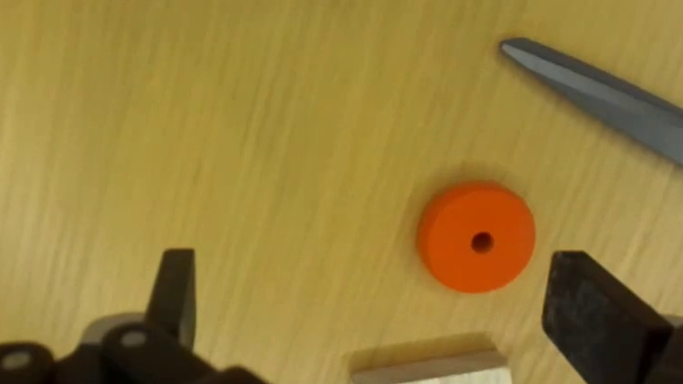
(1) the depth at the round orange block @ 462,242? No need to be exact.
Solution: Looks like 21 cm.
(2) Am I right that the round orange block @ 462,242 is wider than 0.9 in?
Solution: yep
